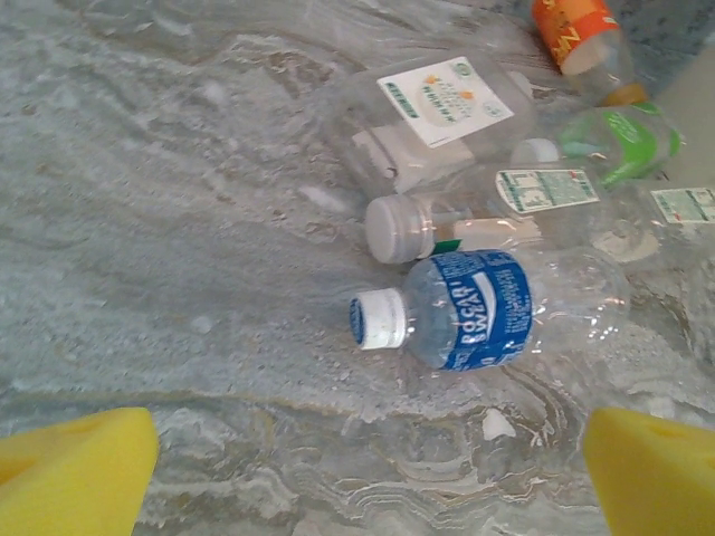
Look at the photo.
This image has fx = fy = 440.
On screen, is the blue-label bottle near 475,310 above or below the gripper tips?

The blue-label bottle near 475,310 appears above the gripper tips in the photo.

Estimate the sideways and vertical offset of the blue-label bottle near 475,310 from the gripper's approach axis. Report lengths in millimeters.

To line the gripper up with the blue-label bottle near 475,310 in its own frame, it should move 53 mm to the right and 40 mm down.

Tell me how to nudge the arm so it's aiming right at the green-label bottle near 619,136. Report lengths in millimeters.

Centering the claw on the green-label bottle near 619,136 means moving it 189 mm to the right and 20 mm up.

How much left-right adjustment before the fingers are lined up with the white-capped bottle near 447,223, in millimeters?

The side offset from the fingertips to the white-capped bottle near 447,223 works out to 46 mm to the right.

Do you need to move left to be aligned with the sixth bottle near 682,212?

No

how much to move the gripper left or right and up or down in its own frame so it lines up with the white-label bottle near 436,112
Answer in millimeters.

Aligning the claw with the white-label bottle near 436,112 in the tool frame takes 44 mm to the right and 40 mm up.

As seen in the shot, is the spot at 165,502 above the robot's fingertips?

No.

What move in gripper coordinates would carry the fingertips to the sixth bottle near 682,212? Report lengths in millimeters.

Using the gripper's own axes, the move from the fingertips to the sixth bottle near 682,212 is 219 mm to the right, 23 mm down and 223 mm forward.

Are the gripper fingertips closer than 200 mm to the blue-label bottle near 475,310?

Yes

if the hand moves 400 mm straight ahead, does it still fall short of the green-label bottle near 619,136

No

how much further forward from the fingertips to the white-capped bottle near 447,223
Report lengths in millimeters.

The fingertips would draw even with the white-capped bottle near 447,223 after a forward move of 177 mm.

